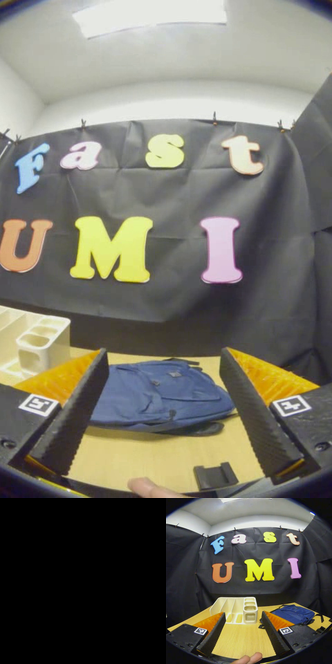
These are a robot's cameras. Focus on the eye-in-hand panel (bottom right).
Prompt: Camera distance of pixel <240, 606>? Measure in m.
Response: About 0.623 meters.

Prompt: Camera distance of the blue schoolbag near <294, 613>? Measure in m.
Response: About 0.434 meters.

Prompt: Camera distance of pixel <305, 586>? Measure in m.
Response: About 0.666 meters.

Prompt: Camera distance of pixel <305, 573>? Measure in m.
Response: About 0.692 meters.

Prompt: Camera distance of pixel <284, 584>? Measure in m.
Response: About 0.783 meters.

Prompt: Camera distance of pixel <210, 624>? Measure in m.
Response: About 0.078 meters.

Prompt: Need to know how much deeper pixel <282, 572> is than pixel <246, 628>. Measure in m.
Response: About 0.426 meters.

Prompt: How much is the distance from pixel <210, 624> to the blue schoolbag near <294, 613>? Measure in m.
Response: About 0.583 meters.

